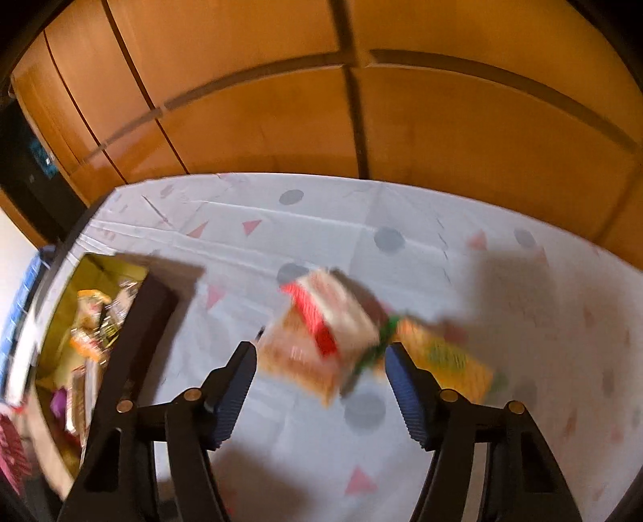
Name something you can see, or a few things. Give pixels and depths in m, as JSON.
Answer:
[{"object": "cake packet", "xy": [318, 349], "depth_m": 0.167}, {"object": "cracker packet", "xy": [446, 357], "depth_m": 0.153}]

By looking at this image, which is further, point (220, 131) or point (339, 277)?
point (220, 131)

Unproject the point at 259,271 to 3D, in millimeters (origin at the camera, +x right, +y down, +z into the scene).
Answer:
(-59, -8, 239)

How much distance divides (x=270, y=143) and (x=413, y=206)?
0.224 m

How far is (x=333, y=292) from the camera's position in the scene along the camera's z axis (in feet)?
0.636

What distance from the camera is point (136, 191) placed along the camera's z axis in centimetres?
45.8

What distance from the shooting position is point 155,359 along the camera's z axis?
20.6cm

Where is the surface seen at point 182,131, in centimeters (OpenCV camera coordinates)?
(-25.1, -27.0, 33.9)

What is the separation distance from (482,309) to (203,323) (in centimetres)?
25.6

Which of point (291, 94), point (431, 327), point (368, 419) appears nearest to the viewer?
point (368, 419)

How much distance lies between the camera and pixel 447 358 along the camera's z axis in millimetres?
153

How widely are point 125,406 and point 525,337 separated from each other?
265 mm

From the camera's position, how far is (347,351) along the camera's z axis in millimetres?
164

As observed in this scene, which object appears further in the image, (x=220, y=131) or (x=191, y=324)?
(x=220, y=131)

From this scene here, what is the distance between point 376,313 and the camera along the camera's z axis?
0.197 m

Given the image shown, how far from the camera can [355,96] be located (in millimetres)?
223

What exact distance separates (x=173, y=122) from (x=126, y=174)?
377mm

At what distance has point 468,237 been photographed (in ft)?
0.718
